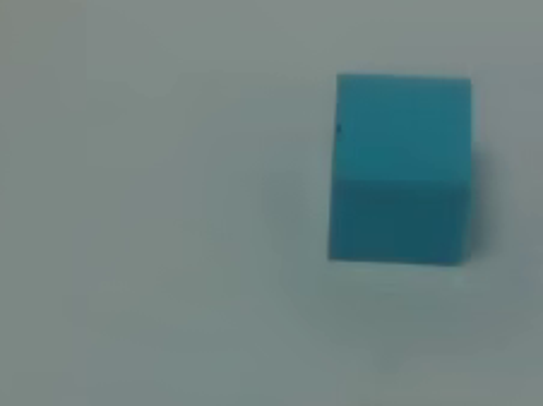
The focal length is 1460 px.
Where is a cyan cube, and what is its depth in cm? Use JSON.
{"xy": [402, 164], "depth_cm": 41.5}
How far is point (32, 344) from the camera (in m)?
0.423
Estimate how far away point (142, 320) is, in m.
0.428
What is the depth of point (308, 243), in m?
0.445
